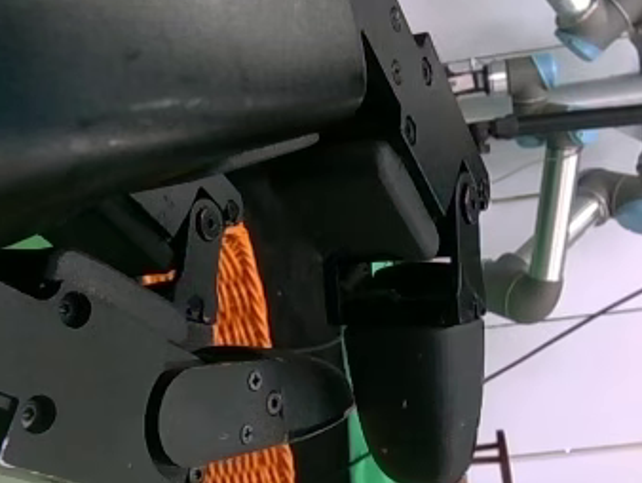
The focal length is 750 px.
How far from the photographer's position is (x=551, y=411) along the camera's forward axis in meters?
2.116

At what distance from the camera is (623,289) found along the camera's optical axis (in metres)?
2.057

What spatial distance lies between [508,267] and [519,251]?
0.265 feet

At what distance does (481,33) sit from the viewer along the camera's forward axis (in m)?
2.071

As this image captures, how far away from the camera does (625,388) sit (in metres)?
2.074

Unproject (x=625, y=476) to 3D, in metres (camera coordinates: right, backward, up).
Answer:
(0.916, -2.112, -0.703)

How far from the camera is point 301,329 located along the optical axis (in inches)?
36.96

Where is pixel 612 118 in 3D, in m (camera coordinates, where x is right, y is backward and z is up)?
(0.343, -0.862, 0.144)

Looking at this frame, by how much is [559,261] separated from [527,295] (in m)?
0.101

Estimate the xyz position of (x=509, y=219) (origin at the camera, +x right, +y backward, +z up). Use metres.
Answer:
(0.544, -2.116, 0.062)

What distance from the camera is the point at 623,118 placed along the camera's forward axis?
33.92 inches

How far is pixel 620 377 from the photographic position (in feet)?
6.799

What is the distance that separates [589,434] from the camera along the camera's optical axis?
210.8 cm

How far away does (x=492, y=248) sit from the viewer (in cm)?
214.1
